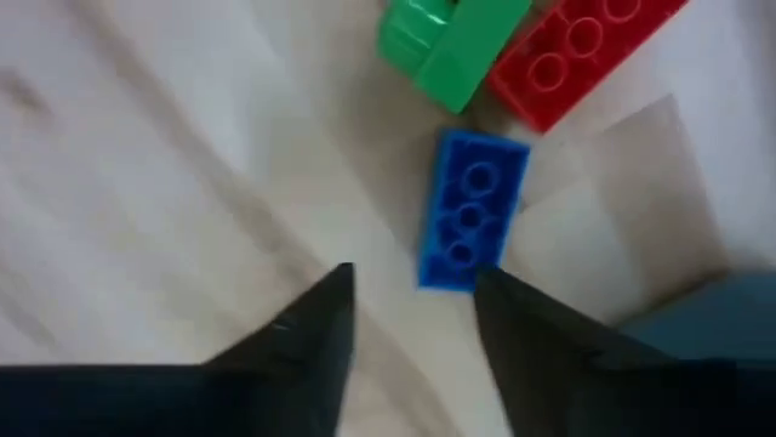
How far away is the blue block located at <471, 227> from the hand's fingertips? [mm] Just the number.
58
